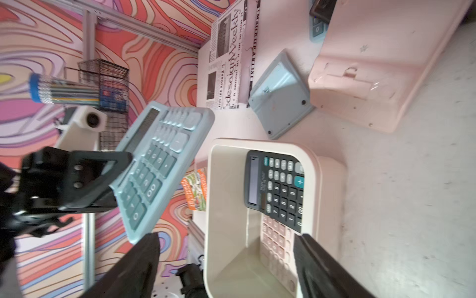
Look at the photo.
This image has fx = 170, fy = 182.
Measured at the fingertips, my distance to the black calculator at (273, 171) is 0.25 m.
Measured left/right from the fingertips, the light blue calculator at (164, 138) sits 0.07 m to the left.
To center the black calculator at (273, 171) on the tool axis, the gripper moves 0.08 m to the right and 0.09 m down.
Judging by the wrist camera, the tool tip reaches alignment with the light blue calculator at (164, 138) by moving up.
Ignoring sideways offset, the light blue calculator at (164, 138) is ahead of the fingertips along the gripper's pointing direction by 0.11 m.
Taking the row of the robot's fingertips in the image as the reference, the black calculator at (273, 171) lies above it.
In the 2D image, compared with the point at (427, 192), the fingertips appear lower.
